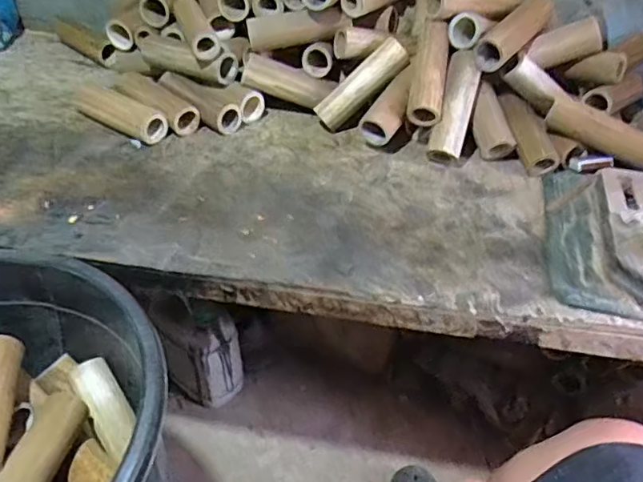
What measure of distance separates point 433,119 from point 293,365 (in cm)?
60.8

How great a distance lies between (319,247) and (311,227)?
0.046 meters

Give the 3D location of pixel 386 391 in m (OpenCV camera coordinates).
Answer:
(0.135, 0.314, 1.177)

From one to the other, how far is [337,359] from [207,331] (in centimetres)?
30.7

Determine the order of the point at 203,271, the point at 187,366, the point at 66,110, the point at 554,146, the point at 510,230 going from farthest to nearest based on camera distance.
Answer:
the point at 187,366 → the point at 66,110 → the point at 554,146 → the point at 510,230 → the point at 203,271

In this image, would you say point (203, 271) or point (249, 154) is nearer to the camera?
point (203, 271)

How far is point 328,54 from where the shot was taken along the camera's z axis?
0.982 meters

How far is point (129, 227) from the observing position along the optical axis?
30.48 inches

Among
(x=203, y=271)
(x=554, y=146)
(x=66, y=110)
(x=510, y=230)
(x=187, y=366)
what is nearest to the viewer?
(x=203, y=271)

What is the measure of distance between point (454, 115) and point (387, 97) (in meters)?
0.115

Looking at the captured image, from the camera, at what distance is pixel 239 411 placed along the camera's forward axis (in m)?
1.151

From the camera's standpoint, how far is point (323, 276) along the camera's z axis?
2.301 feet

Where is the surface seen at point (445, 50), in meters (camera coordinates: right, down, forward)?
(0.202, -0.310, 0.918)

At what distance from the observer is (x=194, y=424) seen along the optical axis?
112.1 centimetres

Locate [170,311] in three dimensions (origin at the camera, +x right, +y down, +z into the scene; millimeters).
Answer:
(-278, 130, 1042)

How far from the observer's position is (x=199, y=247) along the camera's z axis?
74.2cm

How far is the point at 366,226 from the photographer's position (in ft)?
2.579

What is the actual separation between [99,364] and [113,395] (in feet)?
0.161

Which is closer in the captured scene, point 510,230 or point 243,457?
point 510,230

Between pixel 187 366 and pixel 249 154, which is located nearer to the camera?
pixel 249 154

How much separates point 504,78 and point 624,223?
1.039 feet

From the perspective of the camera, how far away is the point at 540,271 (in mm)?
715

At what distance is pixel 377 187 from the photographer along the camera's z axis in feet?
2.822
